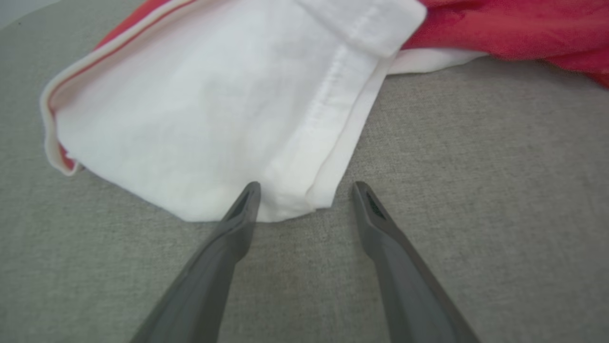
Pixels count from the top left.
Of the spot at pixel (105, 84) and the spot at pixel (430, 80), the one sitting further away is the spot at pixel (430, 80).
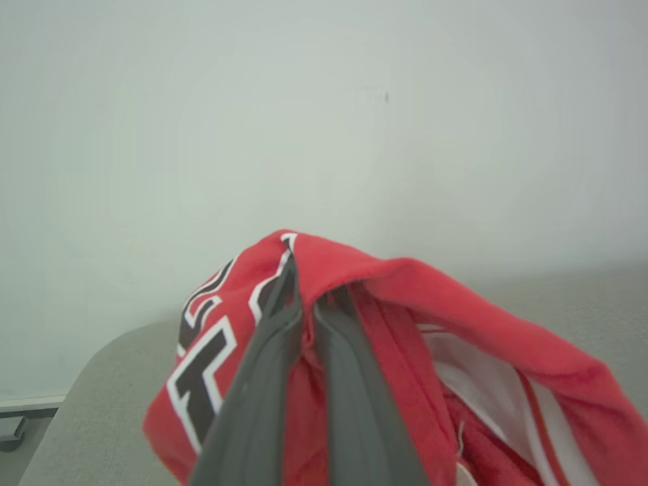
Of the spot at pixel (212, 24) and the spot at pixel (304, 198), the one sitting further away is the spot at pixel (304, 198).
